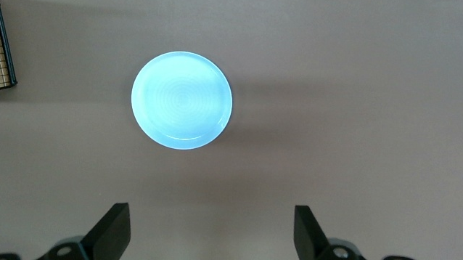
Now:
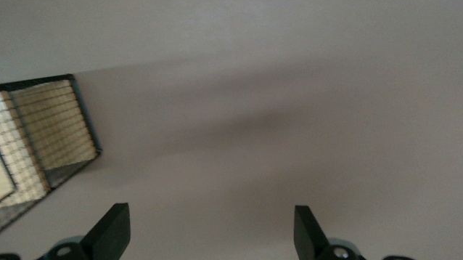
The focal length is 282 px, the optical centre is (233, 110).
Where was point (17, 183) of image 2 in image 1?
out of view
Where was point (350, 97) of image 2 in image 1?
[267, 86]
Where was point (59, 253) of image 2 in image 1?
on the gripper
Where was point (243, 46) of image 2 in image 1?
[176, 13]
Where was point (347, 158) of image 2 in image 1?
[253, 143]
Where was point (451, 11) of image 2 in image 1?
[370, 29]
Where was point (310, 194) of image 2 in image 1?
[213, 170]
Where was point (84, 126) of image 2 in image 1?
[1, 53]
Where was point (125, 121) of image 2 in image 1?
[46, 59]
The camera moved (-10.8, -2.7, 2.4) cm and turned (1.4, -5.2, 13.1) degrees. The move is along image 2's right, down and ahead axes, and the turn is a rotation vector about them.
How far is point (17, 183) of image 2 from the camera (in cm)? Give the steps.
Same point in image 1: out of view, so can't triangulate
Estimated depth ≈ 37.6 cm
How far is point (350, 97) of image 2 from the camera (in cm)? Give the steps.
Same point in image 1: (267, 86)
Lens distortion: small
Corrected for the turn = (267, 86) rotated by (-1.4, 5.2, -13.1) degrees = (287, 82)
Shift in x = 287 - 350 = -63 px
Pixels from centre = 287 - 233 = 54 px
Depth = (focal length * move right - pixels from centre * move ahead) / shift = (282 * (-10.8) - 54 * 2.4) / (-63) = (-3045.6 - 129.6) / (-63) = -3175.2 / (-63) = 50.4 cm
